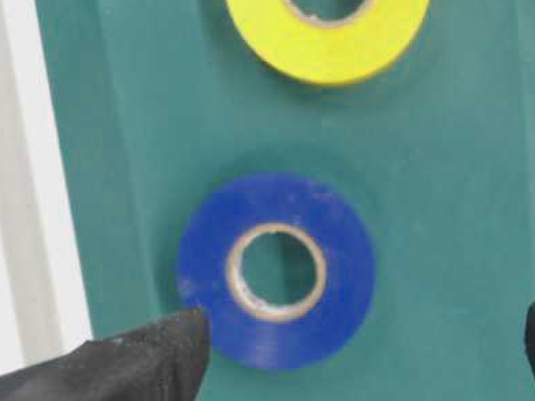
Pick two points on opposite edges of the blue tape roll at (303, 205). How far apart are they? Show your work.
Physical span ≈ 7.4 cm
Edges: (222, 189), (333, 351)
Apparent span = √((333 - 222)² + (351 - 189)²) = 196 px
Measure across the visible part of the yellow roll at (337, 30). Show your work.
Physical span ≈ 6.5 cm
Edges: (238, 30), (418, 30)
Apparent span = 418 - 238 = 180 px
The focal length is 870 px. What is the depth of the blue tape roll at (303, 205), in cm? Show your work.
Depth = focal length · physical span / apparent span = 870 · 7.4 / 196 = 32.8 cm
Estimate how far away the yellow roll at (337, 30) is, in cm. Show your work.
Depth = focal length · physical span / apparent span = 870 · 6.5 / 180 = 31.4 cm
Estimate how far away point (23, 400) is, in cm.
10.8
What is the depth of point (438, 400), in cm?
35.3
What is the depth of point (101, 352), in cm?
13.0
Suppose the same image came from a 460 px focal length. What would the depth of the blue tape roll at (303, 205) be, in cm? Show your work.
Depth = focal length · physical span / apparent span = 460 · 7.4 / 196 = 17.4 cm
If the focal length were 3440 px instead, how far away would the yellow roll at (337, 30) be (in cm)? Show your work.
Depth = focal length · physical span / apparent span = 3440 · 6.5 / 180 = 124.2 cm
